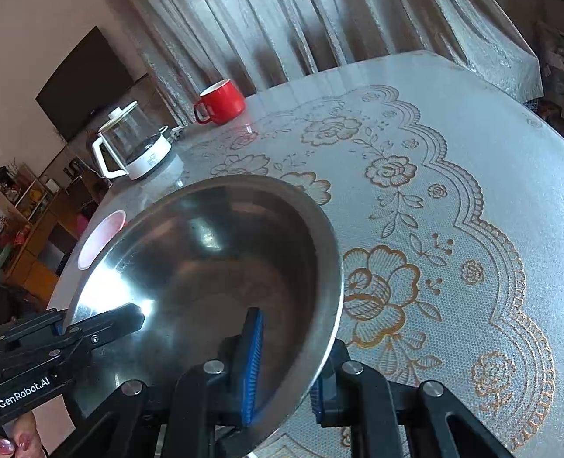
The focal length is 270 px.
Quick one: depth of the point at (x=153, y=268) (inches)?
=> approx. 7.0 in
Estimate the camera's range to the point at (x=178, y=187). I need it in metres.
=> approx. 0.452 m
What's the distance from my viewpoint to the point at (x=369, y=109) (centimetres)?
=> approx. 37.9 cm
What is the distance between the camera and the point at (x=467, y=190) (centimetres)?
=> approx. 21.3 cm
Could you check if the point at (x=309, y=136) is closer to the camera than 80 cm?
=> yep
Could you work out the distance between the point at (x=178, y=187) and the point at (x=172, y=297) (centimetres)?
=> approx. 32.0 cm
